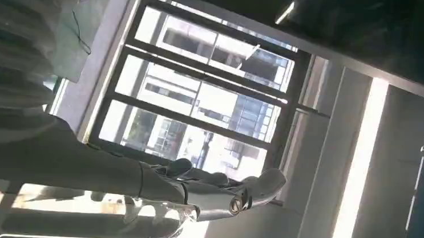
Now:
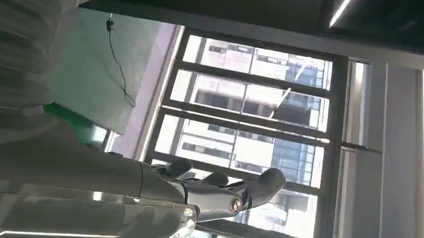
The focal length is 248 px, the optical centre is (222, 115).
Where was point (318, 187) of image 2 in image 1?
[269, 142]
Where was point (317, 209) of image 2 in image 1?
[265, 160]
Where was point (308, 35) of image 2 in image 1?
[262, 25]
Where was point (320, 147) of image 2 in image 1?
[279, 107]
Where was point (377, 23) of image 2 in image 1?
[327, 24]
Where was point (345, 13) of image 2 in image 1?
[301, 11]
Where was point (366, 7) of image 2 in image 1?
[321, 5]
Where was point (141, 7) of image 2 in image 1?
out of view
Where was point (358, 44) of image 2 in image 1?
[305, 41]
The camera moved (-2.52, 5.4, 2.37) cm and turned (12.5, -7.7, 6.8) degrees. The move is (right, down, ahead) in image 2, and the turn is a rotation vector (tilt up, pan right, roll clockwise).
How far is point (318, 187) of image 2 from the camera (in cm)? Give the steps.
Match in image 1: (269, 142)
Lens distortion: small
With the camera's turn undone = (269, 142) rotated by (-12.5, 7.7, -6.8) degrees = (314, 193)
Shift in y = 193 - 187 = 6 px, too small to triangulate
Estimated depth ~ 248.6 cm
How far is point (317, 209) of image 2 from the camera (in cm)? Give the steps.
Match in image 1: (265, 160)
Lens distortion: small
With the camera's turn undone = (265, 160) rotated by (-12.5, 7.7, -6.8) degrees = (314, 214)
Shift in y = 214 - 209 = 5 px, too small to triangulate
Estimated depth ~ 243.4 cm
